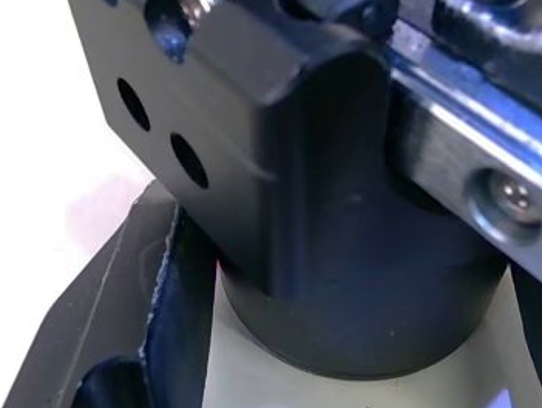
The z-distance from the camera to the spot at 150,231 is 0.074 m.
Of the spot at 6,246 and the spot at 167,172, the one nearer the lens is the spot at 167,172.
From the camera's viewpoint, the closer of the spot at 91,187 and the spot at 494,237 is the spot at 494,237.
